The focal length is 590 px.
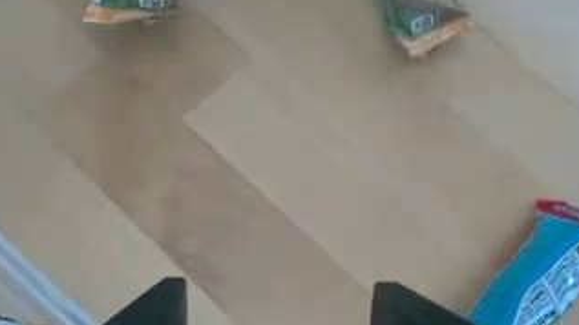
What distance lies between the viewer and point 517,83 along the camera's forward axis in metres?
0.298

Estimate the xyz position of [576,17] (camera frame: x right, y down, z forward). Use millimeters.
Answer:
(144, -72, 323)

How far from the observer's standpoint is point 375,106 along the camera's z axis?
279mm

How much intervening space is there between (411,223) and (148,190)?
11.2 cm

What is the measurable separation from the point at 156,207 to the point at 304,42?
0.109m

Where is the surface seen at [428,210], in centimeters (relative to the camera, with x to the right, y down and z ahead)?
(5.9, 2.1, 26.0)

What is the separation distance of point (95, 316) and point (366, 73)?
0.539 ft

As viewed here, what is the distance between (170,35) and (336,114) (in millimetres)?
86

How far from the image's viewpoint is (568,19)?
1.056 ft

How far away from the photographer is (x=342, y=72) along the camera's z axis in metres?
0.285

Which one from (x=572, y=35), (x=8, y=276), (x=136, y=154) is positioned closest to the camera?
(x=8, y=276)

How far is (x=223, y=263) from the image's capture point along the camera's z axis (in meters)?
0.234

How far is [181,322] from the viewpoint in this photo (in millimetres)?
91

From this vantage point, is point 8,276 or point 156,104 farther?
point 156,104

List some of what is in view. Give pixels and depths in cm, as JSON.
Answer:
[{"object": "blue bar", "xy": [565, 274], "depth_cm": 22.7}]

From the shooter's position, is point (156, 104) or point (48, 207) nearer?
point (48, 207)

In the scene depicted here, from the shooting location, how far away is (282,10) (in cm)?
29.7

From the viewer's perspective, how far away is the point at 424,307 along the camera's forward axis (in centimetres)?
9.3
